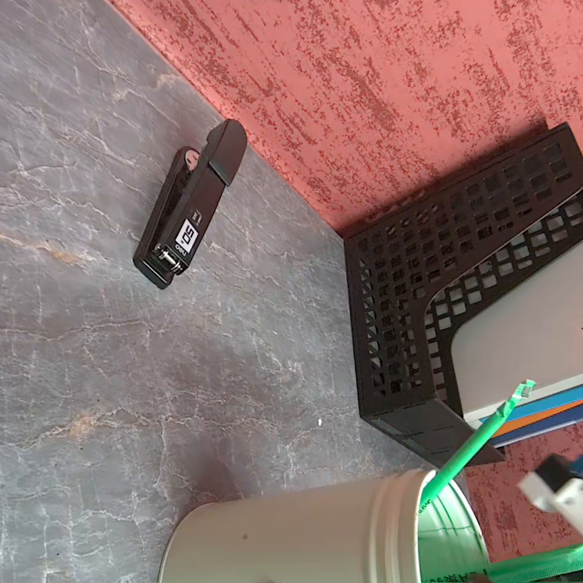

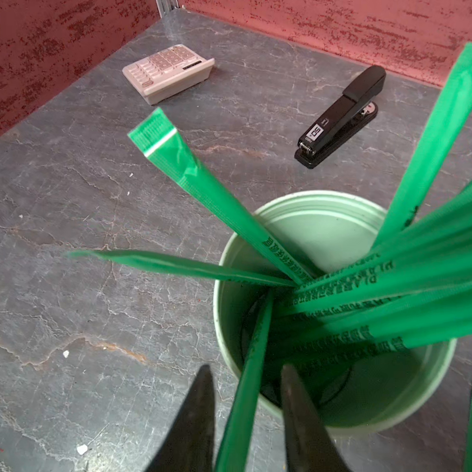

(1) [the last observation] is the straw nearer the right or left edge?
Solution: left
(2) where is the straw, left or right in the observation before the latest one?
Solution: right
